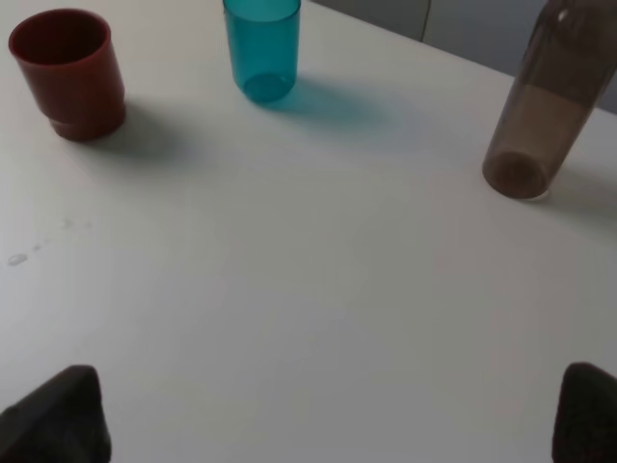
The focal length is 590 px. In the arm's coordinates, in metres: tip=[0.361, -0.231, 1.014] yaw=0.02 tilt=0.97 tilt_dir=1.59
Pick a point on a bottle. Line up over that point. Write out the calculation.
Bottle: pixel (540, 107)
Going straight down, the gripper lands: below the picture
Gap right in the picture ≈ 0.175 m
Gap up in the picture ≈ 0.272 m
Picture right, in the arm's axes = (cos(yaw), sin(yaw)) = (cos(0.02), sin(0.02)) = (1.000, 0.020)
Picture up, in the arm's axes = (-sin(yaw), cos(yaw)) = (-0.020, 1.000)
Move = gap right × picture right + gap up × picture up = 0.175 × (1.000, 0.020) + 0.272 × (-0.020, 1.000) = (0.170, 0.276) m
Target = tip + move = (0.361, -0.231) + (0.170, 0.276) = (0.531, 0.045) m
Distance to move = √(0.170² + 0.276²) = 0.324 m
Lined up before the move (within 0.02 m)? 0.324 ≥ 0.02, so no
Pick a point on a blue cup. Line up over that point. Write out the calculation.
Blue cup: pixel (261, 46)
Going straight down, the gripper lands: below the picture
Gap right in the picture ≈ -0.034 m
Gap up in the picture ≈ 0.381 m
Picture right, in the arm's axes = (cos(yaw), sin(yaw)) = (cos(0.02), sin(0.02)) = (1.000, 0.020)
Picture up, in the arm's axes = (-sin(yaw), cos(yaw)) = (-0.020, 1.000)
Move = gap right × picture right + gap up × picture up = -0.034 × (1.000, 0.020) + 0.381 × (-0.020, 1.000) = (-0.042, 0.380) m
Target = tip + move = (0.361, -0.231) + (-0.042, 0.380) = (0.319, 0.149) m
Distance to move = √((-0.042)² + 0.380²) = 0.382 m
Lined up before the move (within 0.02 m)? 0.382 ≥ 0.02, so no
